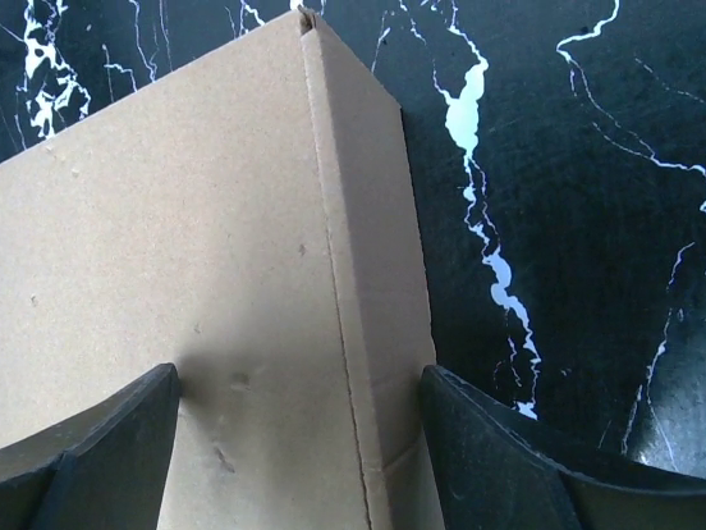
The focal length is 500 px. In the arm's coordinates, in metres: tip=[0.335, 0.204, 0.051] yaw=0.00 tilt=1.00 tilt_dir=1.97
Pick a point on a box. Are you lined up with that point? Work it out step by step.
Box: pixel (149, 231)
Spot straight below the gripper: (299, 378)
Offset right in the image ≈ -0.040 m
Offset up in the image ≈ 0.044 m
Image right, in the arm's axes = (cos(yaw), sin(yaw)) = (cos(0.00), sin(0.00)) = (1.000, 0.000)
Image up, in the arm's axes = (-sin(yaw), cos(yaw)) = (0.000, 1.000)
Move = offset right × image right + offset up × image up = -0.040 × (1.000, 0.000) + 0.044 × (0.000, 1.000) = (-0.040, 0.044) m
New position = tip + move = (0.335, 0.204) + (-0.040, 0.044) = (0.295, 0.248) m
Distance to move = √((-0.040)² + 0.044²) = 0.059 m
Lined up (within 0.02 m)? 0.059 ≥ 0.02, so no
